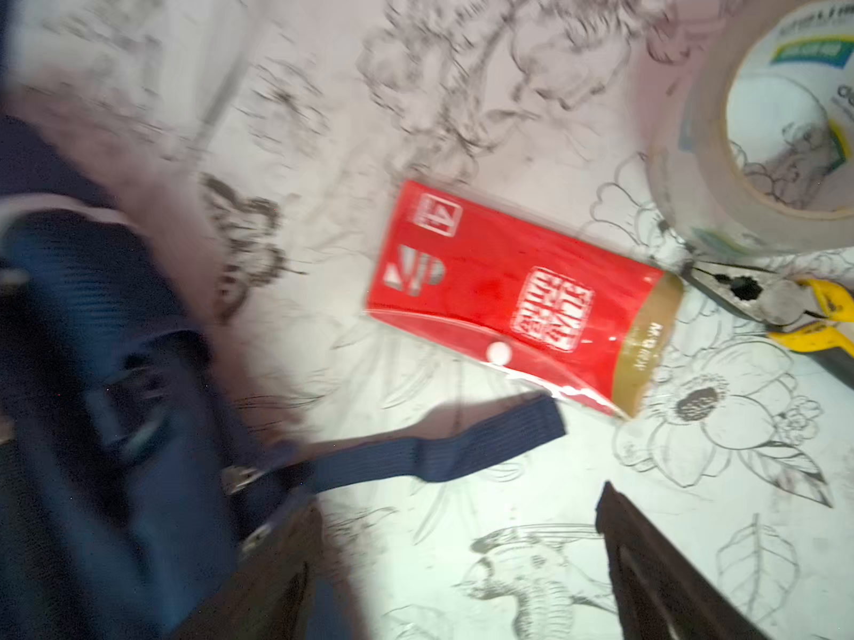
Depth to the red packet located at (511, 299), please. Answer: 20.1 centimeters
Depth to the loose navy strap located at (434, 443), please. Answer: 21.2 centimeters
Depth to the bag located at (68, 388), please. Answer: 16.5 centimeters
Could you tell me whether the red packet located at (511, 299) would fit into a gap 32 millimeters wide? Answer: nope
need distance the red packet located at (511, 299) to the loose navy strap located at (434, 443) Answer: 9.1 centimeters
